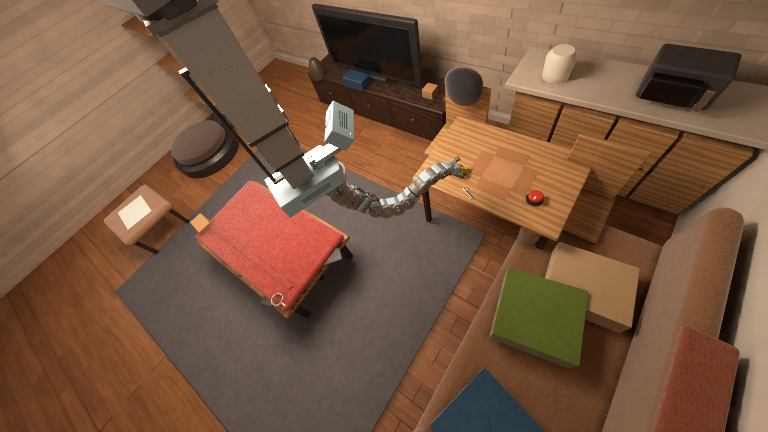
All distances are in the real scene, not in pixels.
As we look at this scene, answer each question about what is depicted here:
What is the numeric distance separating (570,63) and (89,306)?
4.923 metres

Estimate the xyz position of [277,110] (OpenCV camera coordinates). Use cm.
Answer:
(-35.0, -34.7, 98.1)

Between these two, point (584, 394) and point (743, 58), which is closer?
point (584, 394)

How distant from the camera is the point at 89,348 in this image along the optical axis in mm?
2875

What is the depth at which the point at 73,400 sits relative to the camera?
2.644 metres

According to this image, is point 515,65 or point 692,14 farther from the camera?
point 515,65

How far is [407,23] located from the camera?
8.283ft

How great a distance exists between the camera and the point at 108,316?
9.894 feet

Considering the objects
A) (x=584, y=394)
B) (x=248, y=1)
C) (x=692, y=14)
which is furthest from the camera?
(x=248, y=1)

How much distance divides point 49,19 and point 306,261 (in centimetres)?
350.7

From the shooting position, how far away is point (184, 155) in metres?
3.632

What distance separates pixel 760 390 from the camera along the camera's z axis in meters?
1.066

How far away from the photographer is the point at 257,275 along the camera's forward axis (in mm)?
2352

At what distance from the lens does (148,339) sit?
9.183ft

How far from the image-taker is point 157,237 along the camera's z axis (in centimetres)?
342.6

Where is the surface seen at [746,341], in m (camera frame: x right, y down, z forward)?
(1.484, 0.514, 1.222)

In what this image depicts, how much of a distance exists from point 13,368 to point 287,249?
314.8 cm

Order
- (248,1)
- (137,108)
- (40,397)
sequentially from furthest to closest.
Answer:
1. (248,1)
2. (137,108)
3. (40,397)

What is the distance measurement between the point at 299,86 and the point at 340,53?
1.332 metres

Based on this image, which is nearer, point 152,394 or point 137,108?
point 152,394

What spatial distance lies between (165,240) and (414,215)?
282.7cm

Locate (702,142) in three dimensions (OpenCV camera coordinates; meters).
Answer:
(1.986, -0.458, 1.861)

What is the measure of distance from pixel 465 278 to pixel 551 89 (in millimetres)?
1580
